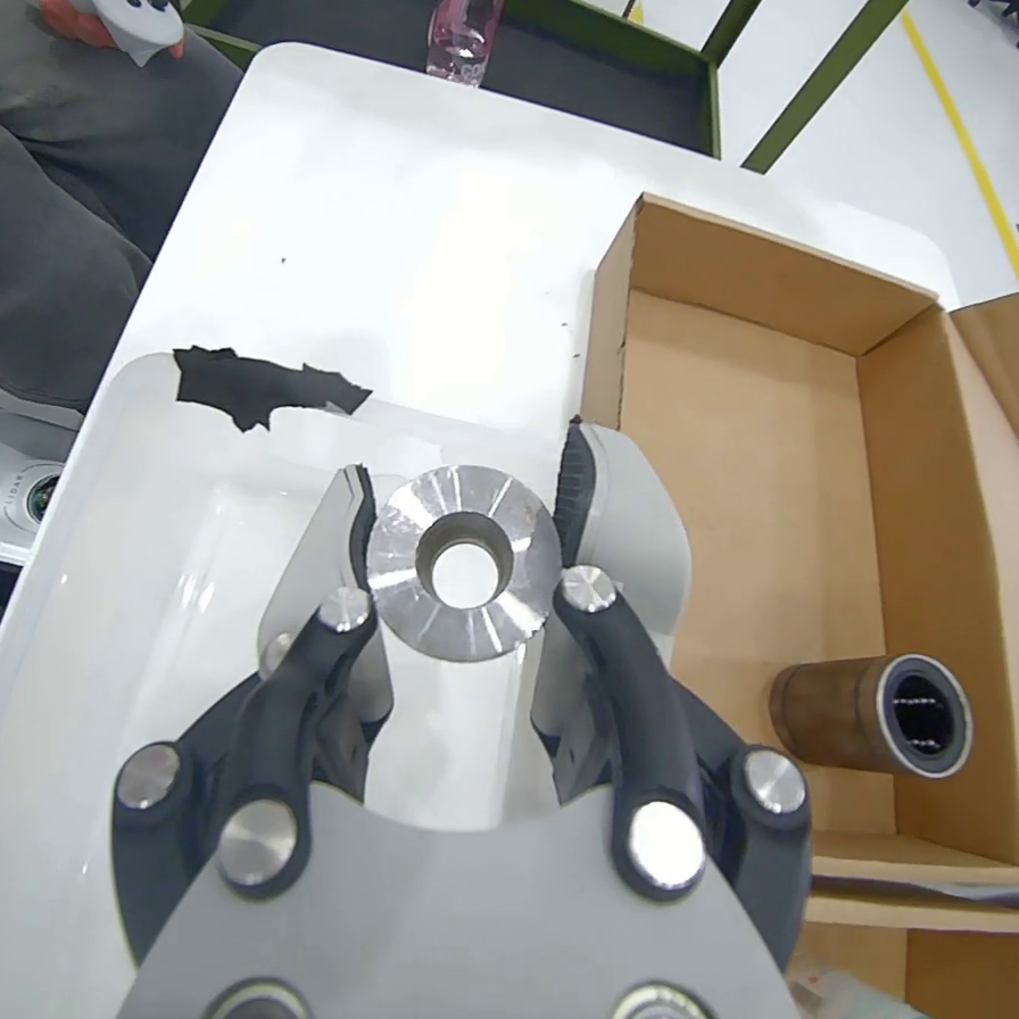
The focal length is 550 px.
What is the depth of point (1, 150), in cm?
37.0
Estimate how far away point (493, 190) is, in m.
0.380
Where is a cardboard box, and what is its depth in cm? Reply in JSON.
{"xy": [871, 467], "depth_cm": 35.5}
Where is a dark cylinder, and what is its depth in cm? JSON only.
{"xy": [846, 697], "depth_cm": 24.0}
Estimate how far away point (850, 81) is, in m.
1.813
